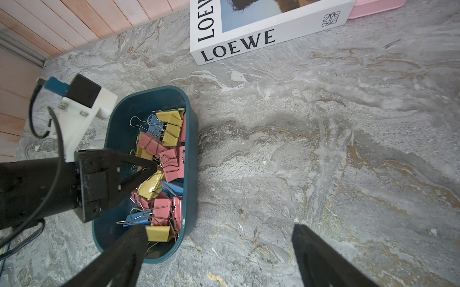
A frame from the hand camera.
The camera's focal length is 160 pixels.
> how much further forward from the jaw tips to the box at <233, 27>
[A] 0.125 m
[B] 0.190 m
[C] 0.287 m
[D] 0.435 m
C
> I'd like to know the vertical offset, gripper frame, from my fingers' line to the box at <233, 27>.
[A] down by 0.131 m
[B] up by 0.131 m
B
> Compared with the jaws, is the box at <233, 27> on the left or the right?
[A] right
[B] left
A
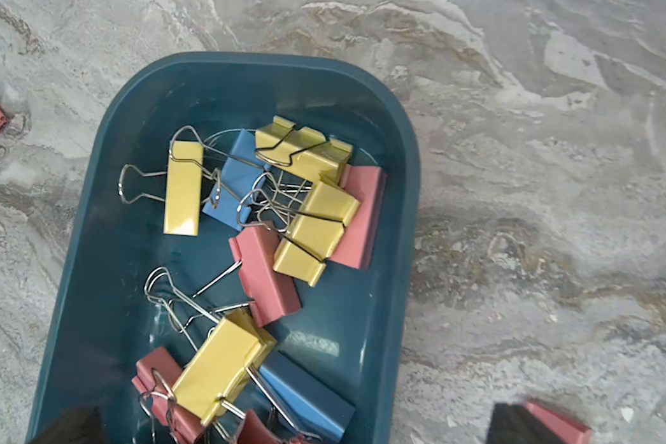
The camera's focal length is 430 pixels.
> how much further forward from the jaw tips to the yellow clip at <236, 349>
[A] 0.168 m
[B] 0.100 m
B
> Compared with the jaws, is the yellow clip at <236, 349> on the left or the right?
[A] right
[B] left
B
